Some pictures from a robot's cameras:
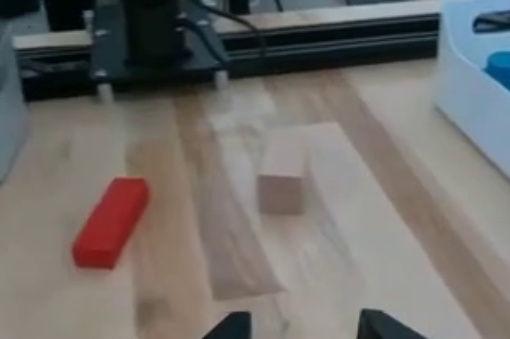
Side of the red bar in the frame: left.
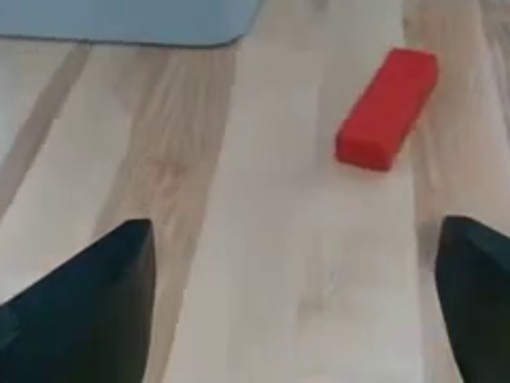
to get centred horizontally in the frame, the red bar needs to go left.
